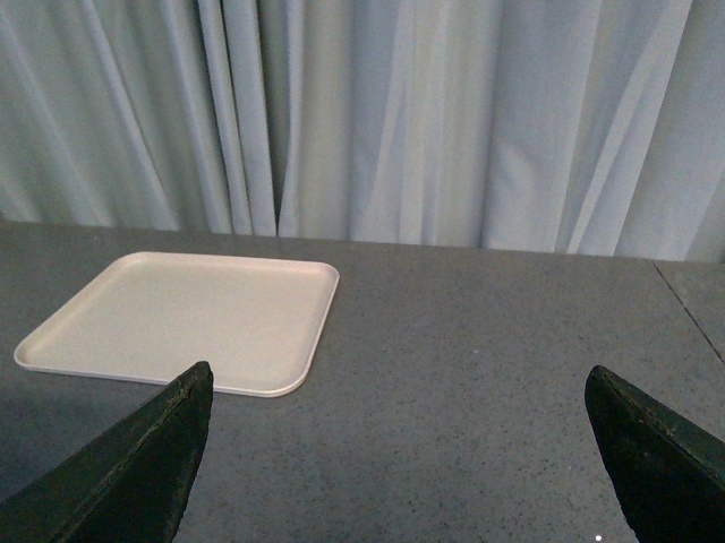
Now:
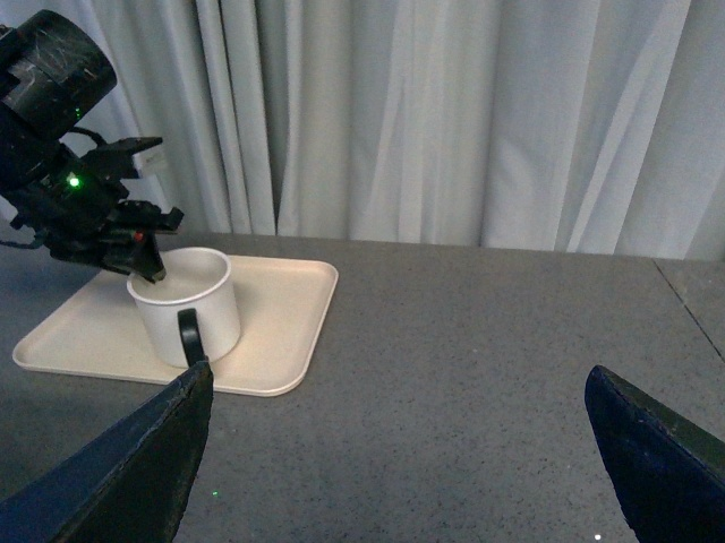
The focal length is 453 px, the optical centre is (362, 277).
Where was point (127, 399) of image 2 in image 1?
[128, 400]
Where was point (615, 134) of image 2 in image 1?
[616, 136]
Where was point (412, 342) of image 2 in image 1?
[413, 343]
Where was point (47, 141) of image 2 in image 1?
moved
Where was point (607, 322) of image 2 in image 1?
[607, 324]
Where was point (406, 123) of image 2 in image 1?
[407, 125]
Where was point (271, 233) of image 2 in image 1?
[271, 234]
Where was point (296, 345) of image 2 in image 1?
[297, 346]
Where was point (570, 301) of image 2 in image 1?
[570, 303]
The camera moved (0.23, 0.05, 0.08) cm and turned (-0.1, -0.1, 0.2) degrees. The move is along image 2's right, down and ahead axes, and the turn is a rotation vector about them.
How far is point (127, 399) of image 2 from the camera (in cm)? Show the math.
In image 1: (128, 400)
Lens distortion: small
Without the rotation = (128, 400) rotated by (0.1, 0.1, -0.2) degrees = (130, 400)
Disparity in x = 130 - 127 = 3 px, too small to triangulate
Estimated depth ~ 41.5 cm
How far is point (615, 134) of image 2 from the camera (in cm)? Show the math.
In image 1: (616, 136)
Lens distortion: small
Without the rotation = (616, 136) rotated by (0.1, 0.1, -0.2) degrees = (617, 134)
Disparity in x = 617 - 615 = 2 px, too small to triangulate
Estimated depth ~ 50.2 cm
